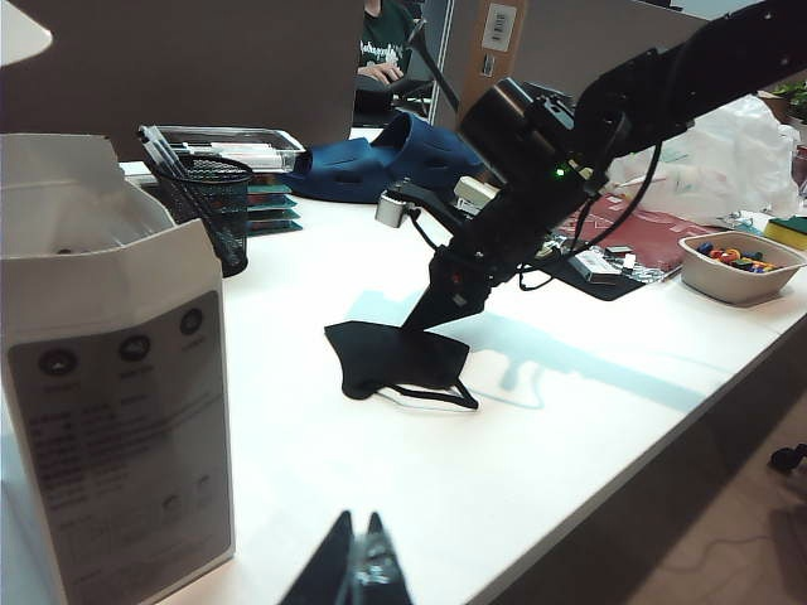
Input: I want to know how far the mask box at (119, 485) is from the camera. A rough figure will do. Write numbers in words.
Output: Twenty-three centimetres.
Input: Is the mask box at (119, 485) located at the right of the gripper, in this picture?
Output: No.
